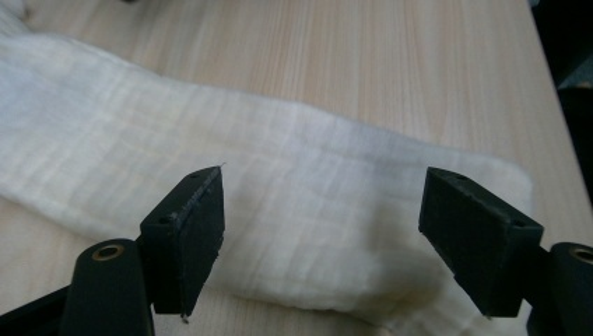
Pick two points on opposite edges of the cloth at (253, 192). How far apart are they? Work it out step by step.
Physical span ~ 8.7 cm
Opposite edges: (227, 289), (279, 100)
Span in the image = sqrt((279 - 227)**2 + (289 - 100)**2) = 196 px
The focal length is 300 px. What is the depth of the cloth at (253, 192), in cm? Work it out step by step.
Distance from the camera = focal length * physical span / span in the image = 300 * 8.7 / 196 = 13.3 cm
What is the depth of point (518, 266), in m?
0.066
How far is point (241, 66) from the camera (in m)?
0.156
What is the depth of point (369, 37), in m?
0.169
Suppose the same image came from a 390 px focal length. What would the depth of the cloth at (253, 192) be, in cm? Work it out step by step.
Distance from the camera = focal length * physical span / span in the image = 390 * 8.7 / 196 = 17.3 cm
